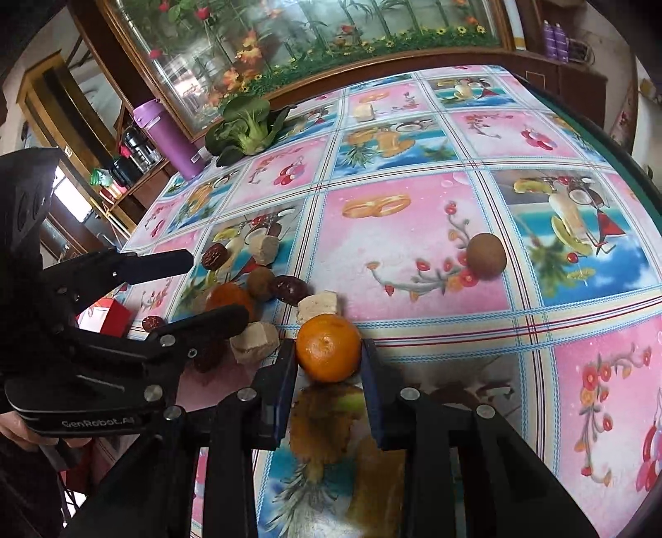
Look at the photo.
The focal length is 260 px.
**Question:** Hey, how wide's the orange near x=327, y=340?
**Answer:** That'd be about 1.2 inches.

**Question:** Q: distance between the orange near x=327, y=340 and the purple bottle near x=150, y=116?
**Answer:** It comes to 22.3 inches.

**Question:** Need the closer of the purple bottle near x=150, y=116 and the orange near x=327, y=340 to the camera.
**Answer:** The orange.

